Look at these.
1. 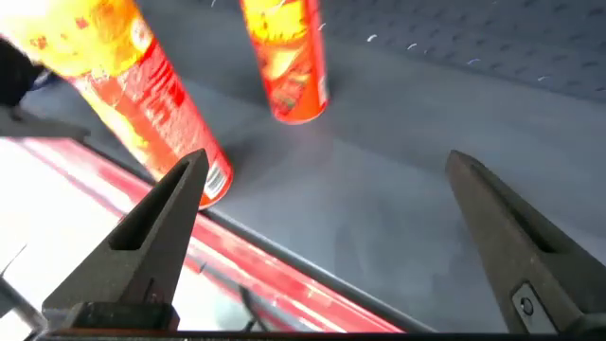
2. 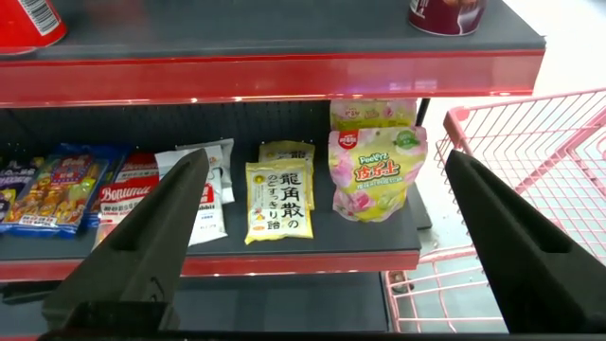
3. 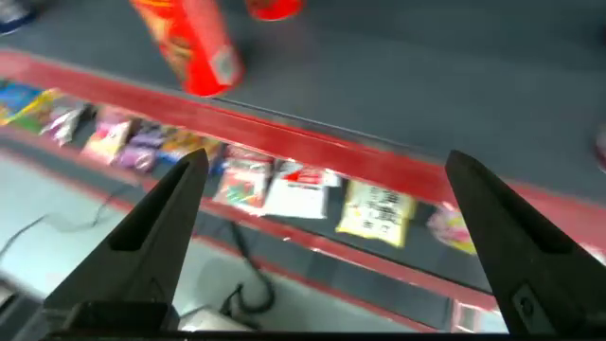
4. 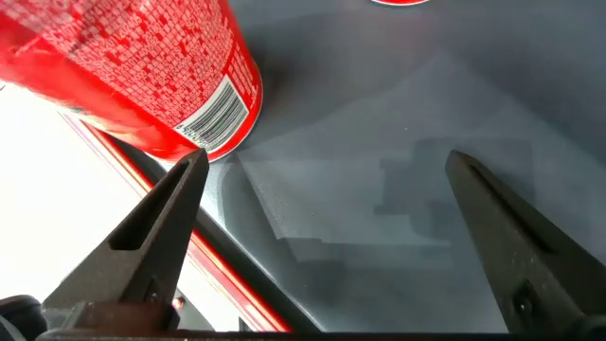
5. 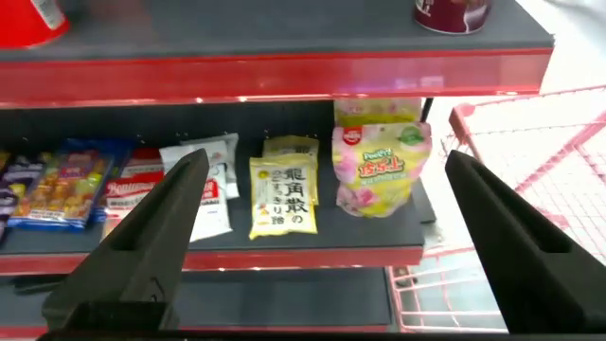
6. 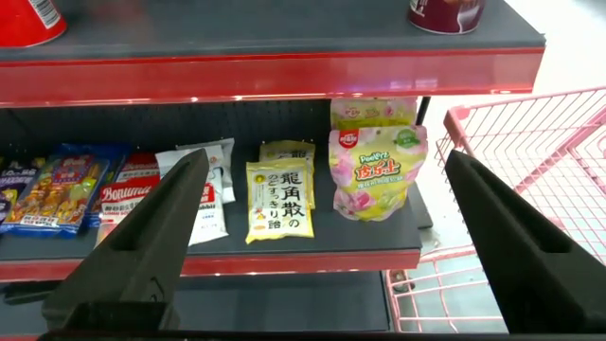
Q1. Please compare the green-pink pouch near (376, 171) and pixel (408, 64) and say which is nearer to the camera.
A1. pixel (408, 64)

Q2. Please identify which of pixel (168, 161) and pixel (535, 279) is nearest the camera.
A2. pixel (535, 279)

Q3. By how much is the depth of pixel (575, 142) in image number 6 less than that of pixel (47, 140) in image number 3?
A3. 15 centimeters

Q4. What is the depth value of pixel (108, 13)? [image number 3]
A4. 45 centimeters

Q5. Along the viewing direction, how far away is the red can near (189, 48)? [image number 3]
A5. 29 centimeters

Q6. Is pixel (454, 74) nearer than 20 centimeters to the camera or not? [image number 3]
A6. no

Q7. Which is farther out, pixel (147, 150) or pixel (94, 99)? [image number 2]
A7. pixel (147, 150)

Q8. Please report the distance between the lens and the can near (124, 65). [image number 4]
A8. 8 centimeters

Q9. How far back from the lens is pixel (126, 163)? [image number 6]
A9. 74 centimeters

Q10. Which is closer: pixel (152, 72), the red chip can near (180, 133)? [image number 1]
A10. pixel (152, 72)

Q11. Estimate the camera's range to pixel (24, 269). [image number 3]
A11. 127 centimeters

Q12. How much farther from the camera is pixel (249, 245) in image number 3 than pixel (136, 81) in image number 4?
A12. 103 centimeters

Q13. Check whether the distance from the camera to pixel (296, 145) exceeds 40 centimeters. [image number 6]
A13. yes

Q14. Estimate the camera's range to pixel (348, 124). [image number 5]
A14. 64 centimeters

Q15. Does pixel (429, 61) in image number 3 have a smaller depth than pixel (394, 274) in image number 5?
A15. yes

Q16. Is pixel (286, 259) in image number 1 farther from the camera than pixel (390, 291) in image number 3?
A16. no

